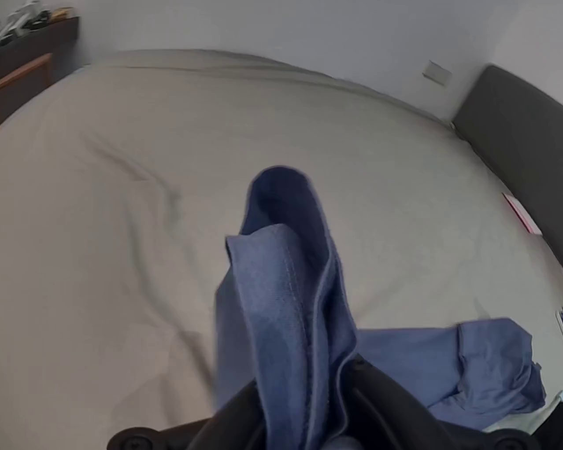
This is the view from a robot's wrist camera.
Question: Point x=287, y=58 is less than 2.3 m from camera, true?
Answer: Yes

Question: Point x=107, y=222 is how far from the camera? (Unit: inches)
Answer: Approx. 12.8 in

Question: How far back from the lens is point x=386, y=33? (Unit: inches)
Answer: Approx. 37.9 in

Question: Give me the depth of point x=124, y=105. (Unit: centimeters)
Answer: Approx. 45.3 cm

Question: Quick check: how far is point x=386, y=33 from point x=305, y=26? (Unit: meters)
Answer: Approx. 0.417 m

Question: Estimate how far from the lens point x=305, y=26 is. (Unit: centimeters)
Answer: Approx. 95.8 cm

